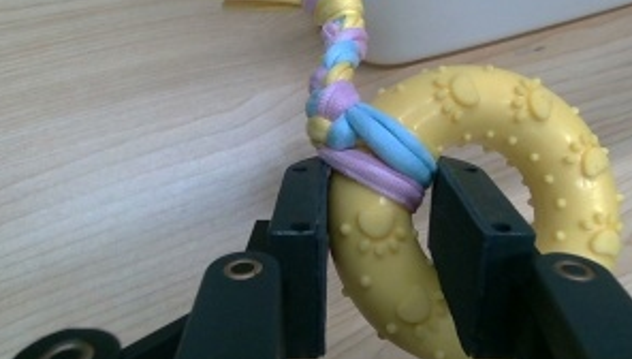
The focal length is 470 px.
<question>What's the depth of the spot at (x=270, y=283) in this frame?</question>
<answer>It's roughly 69 mm from the lens.</answer>
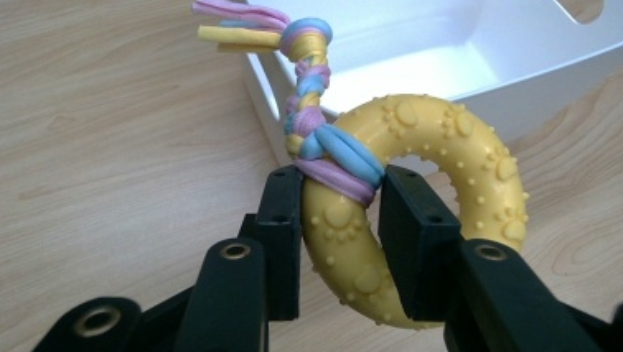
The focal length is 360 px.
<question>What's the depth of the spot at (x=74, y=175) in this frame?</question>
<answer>It's roughly 283 mm from the lens.</answer>
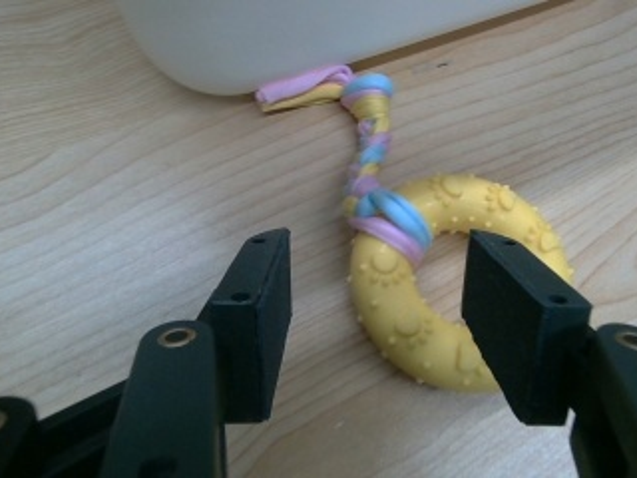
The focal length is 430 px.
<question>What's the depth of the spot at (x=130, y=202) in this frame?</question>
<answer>It's roughly 149 mm from the lens.</answer>
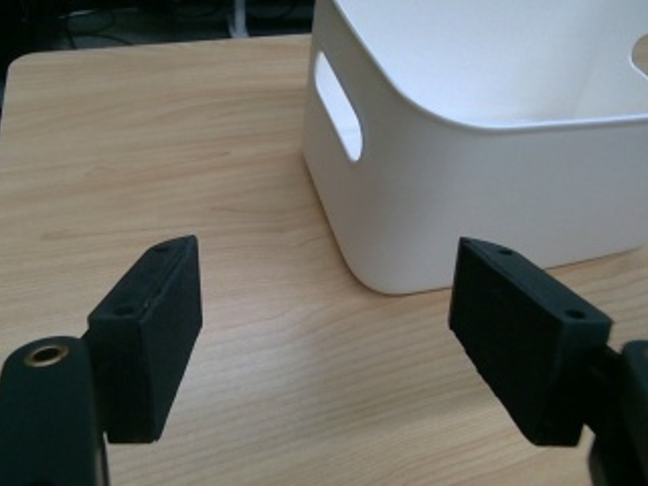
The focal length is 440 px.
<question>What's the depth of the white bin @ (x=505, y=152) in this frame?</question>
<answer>It's roughly 191 mm from the lens.</answer>
